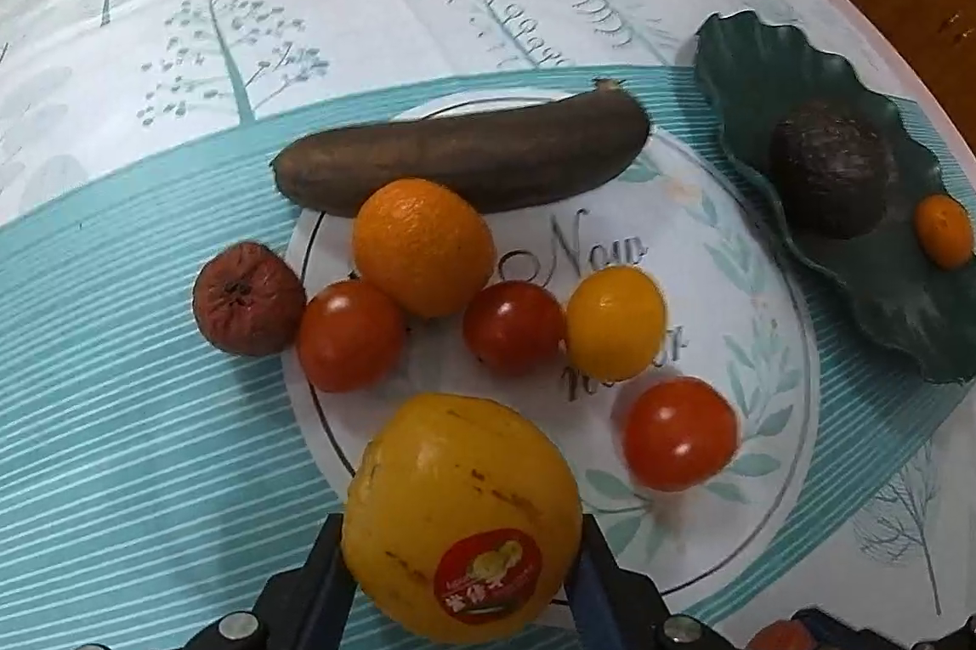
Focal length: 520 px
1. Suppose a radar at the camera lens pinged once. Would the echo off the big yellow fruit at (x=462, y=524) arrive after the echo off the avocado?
no
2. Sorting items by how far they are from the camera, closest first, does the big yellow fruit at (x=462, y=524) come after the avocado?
no
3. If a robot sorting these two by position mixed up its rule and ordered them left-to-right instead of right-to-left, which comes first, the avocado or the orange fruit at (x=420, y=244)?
the orange fruit
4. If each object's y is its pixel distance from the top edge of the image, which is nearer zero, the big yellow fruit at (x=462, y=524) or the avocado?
the avocado
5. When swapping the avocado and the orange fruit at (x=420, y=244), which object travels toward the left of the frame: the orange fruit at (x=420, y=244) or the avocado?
the avocado
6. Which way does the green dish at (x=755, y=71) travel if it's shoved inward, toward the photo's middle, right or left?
left
